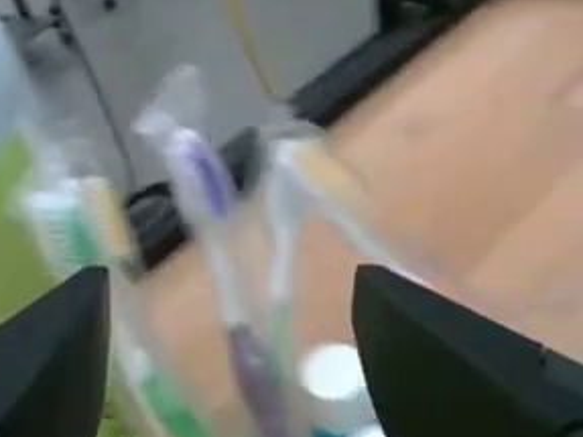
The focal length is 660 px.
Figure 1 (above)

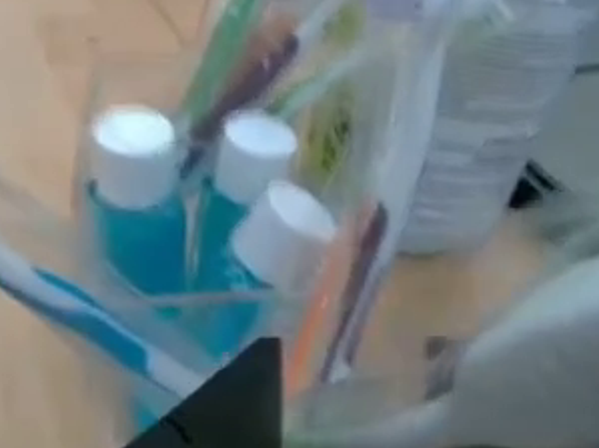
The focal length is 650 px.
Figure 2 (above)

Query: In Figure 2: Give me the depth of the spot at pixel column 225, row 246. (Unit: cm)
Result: 18.2 centimeters
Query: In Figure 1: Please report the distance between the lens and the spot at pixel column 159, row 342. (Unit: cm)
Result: 36.7 centimeters
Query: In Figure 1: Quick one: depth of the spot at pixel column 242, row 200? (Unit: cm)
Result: 45.1 centimeters
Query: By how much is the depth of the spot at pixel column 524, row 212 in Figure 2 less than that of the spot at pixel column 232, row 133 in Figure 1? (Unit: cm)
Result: 174.8 centimeters
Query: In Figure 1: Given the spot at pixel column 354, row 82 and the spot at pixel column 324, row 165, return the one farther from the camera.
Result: the spot at pixel column 354, row 82
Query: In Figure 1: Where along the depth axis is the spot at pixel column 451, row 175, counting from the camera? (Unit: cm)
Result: 43.1 centimeters
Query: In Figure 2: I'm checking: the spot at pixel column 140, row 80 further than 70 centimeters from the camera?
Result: no
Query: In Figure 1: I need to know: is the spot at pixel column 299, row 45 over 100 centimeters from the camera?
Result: yes
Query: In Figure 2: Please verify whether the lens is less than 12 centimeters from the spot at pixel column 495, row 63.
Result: no
